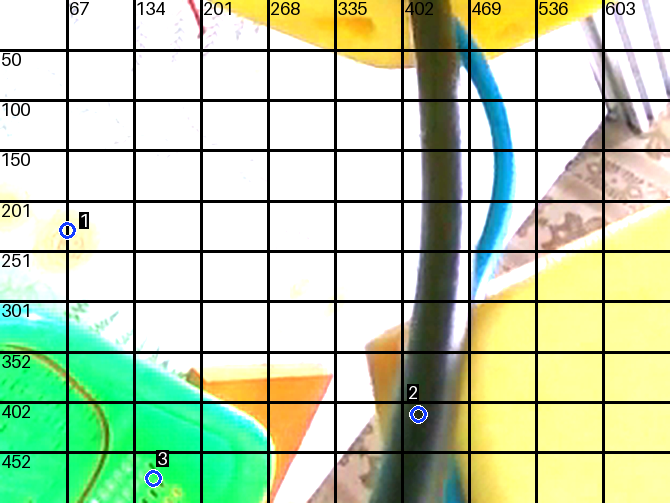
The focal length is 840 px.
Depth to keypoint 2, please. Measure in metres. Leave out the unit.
0.041
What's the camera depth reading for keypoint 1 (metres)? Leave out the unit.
0.438
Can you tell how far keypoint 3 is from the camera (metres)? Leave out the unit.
0.510
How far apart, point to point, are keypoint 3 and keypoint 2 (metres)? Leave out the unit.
0.500
